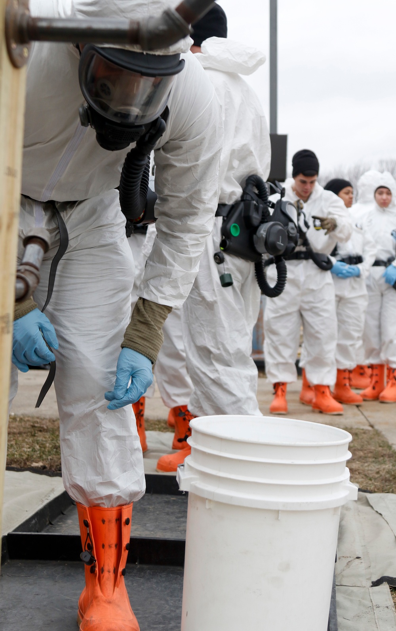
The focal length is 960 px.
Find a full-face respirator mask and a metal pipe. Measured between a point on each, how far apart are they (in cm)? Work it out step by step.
Full-face respirator mask: pixel (127, 113), depth ≈ 220.1 cm
Metal pipe: pixel (31, 264), depth ≈ 203.0 cm
Gap across the image ≈ 40.3 cm
Depth gap = 220.1 − 203.0 = 17.1 cm
Total distance = √(gap across the image² + depth gap²) = √(40.3² + 17.1²) = 43.8 cm
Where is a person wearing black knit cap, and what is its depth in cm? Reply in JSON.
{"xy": [207, 294], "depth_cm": 336.6}
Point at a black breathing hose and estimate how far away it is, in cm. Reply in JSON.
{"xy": [277, 258], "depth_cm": 375.3}
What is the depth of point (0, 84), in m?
1.77
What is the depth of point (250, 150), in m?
3.46
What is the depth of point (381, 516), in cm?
330.1
